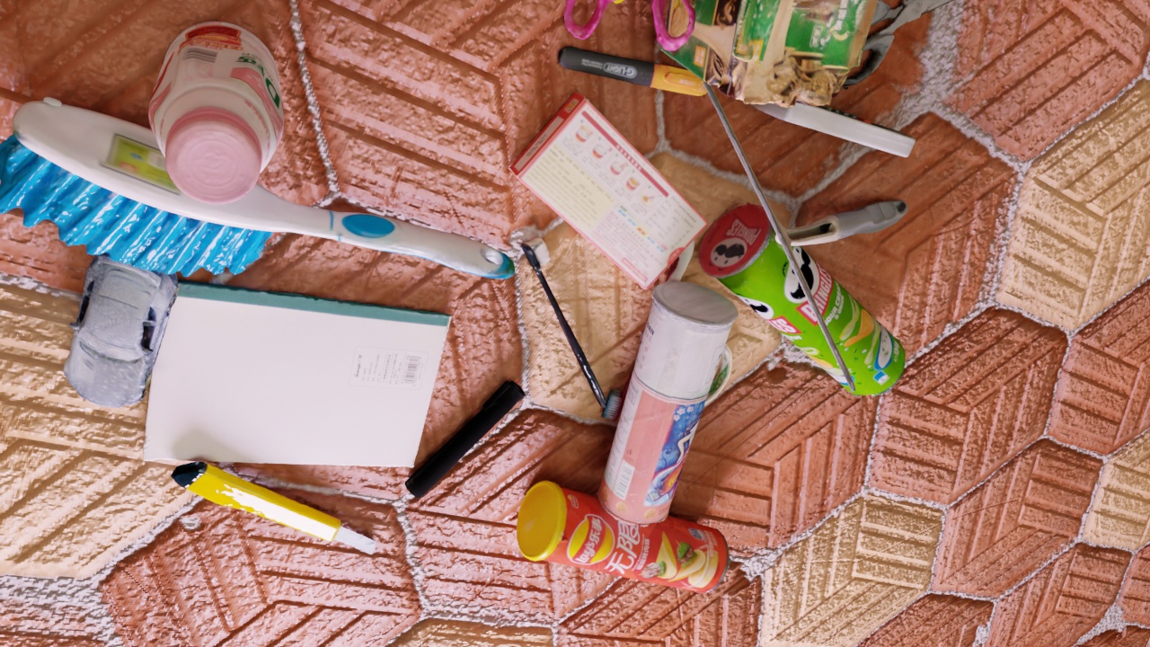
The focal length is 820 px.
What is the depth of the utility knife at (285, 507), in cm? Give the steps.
Edge pixels: (176, 467), (374, 552)
Physical size across the view ~ 17.9 cm
Apparent size = sqrt((374 - 176)**2 + (552 - 467)**2) = 215 px
Distance = focal length * physical size / apparent size = 820 * 17.9 / 215 = 68.3 cm
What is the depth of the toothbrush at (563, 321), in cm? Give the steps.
Edge pixels: (524, 242), (605, 406)
Physical size across the view ~ 15.5 cm
Apparent size = sqrt((605 - 524)**2 + (406 - 242)**2) = 183 px
Distance = focal length * physical size / apparent size = 820 * 15.5 / 183 = 69.5 cm
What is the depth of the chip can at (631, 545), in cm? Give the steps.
Edge pixels: (518, 516), (728, 556)
Physical size across the view ~ 20.8 cm
Apparent size = sqrt((728 - 518)**2 + (556 - 516)**2) = 214 px
Distance = focal length * physical size / apparent size = 820 * 20.8 / 214 = 79.7 cm
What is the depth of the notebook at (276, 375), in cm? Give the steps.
Edge pixels: (152, 371), (429, 404)
Physical size across the view ~ 21.7 cm
Apparent size = sqrt((429 - 152)**2 + (404 - 371)**2) = 279 px
Distance = focal length * physical size / apparent size = 820 * 21.7 / 279 = 63.8 cm
